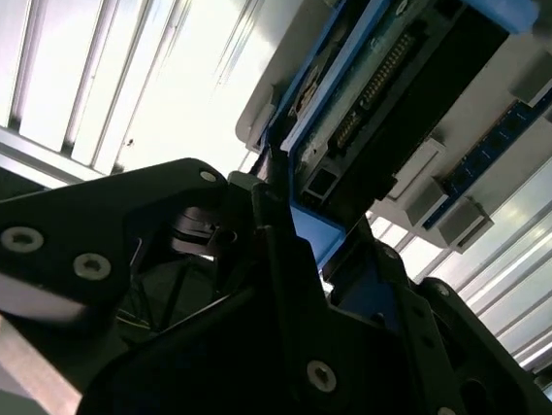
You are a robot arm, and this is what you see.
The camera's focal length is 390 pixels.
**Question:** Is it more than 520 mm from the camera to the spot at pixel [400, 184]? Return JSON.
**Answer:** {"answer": false}

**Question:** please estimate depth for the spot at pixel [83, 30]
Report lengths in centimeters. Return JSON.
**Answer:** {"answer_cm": 25.5}

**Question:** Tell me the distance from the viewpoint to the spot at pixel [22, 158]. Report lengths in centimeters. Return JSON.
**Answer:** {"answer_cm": 30.6}

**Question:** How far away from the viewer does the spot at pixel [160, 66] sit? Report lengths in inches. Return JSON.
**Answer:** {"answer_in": 10.4}

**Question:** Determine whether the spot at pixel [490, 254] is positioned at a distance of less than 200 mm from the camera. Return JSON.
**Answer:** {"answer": false}

